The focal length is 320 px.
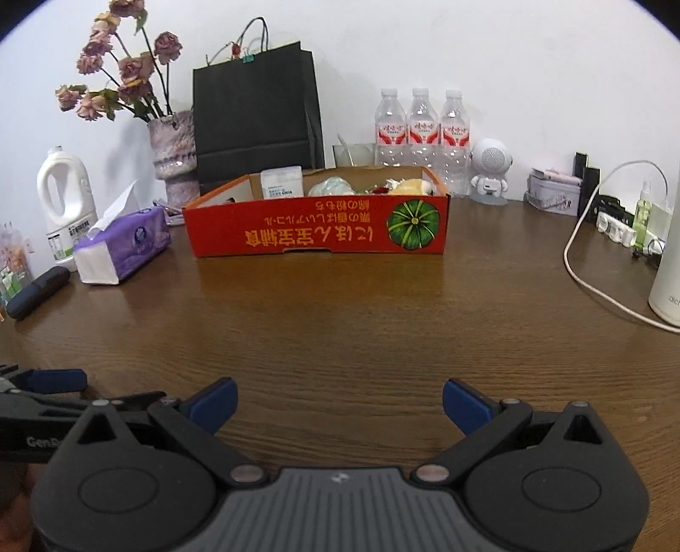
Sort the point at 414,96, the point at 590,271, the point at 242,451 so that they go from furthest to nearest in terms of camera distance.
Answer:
1. the point at 414,96
2. the point at 590,271
3. the point at 242,451

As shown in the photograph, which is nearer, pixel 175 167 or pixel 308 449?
pixel 308 449

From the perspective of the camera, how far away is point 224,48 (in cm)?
46.7

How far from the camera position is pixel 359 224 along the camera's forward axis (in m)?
0.34

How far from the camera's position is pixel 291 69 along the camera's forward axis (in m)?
0.44

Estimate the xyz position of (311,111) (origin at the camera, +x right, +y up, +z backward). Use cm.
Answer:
(-5.6, 36.0, -50.4)

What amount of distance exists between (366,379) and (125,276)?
1.158 ft

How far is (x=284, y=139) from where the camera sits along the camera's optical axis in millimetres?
514

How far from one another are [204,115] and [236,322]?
1.643 feet

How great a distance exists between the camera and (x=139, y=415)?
0.250 feet

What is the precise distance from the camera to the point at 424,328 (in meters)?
0.24

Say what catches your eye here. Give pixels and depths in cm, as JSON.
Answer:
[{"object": "box", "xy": [319, 232], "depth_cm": 35.0}]

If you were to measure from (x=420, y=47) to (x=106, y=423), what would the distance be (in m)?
0.70

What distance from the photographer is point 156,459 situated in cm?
5.3

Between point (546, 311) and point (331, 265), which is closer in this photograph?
point (546, 311)

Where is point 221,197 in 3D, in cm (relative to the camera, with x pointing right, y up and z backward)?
(-18.7, 16.9, -44.6)

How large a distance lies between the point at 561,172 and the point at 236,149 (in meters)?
0.68

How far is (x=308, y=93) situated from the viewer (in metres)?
0.48
